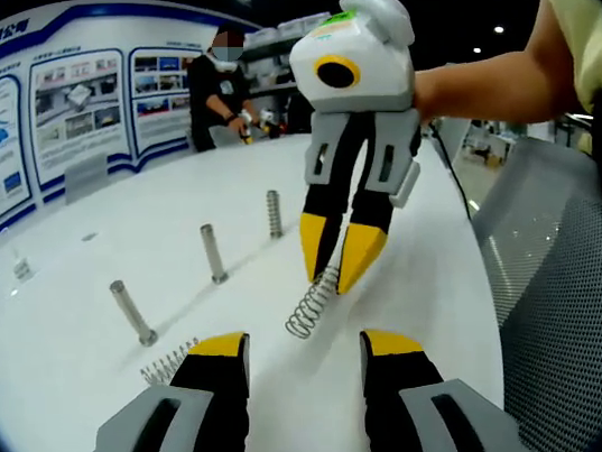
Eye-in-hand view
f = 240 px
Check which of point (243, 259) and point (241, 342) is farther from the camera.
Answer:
point (243, 259)
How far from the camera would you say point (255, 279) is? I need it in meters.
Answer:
0.223 meters
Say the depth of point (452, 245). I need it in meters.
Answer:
0.248 meters
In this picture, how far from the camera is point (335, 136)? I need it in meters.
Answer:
0.164 meters
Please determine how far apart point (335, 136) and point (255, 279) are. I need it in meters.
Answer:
0.149 meters
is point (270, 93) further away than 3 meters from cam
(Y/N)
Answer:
N
